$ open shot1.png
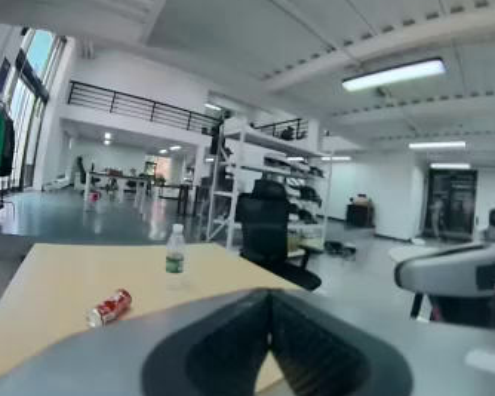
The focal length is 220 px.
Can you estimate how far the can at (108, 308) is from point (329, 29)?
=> 2.63 m
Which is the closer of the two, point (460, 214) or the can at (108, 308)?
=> the can at (108, 308)
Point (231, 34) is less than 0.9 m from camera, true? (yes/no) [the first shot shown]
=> no
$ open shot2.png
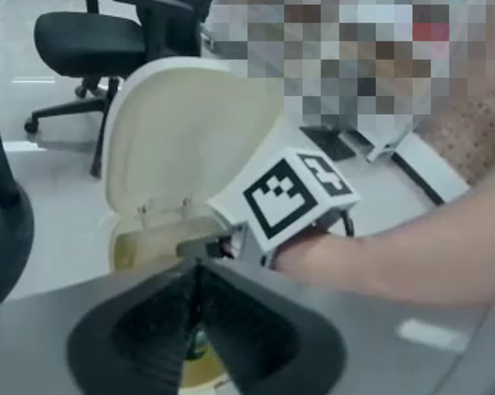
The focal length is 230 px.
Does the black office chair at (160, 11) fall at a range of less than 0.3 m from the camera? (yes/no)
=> no
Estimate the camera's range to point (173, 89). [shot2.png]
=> 0.15 m
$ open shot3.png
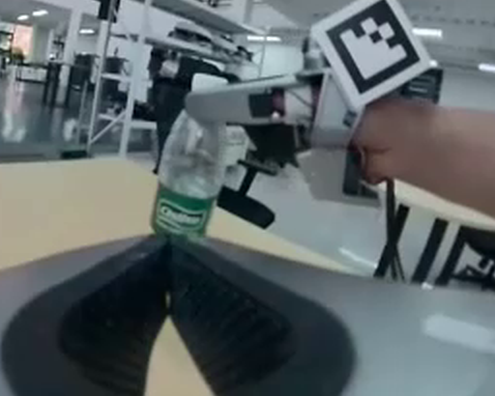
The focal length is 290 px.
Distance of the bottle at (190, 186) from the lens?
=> 0.27 m
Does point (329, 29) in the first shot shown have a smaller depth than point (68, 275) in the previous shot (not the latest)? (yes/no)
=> no
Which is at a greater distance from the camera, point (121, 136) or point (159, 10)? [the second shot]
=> point (159, 10)
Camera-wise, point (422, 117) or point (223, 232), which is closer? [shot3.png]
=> point (422, 117)
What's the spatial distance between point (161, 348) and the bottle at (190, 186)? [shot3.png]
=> 0.24 m
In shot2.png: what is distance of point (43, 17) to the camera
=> 0.42 m
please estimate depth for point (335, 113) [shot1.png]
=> 4.04 m
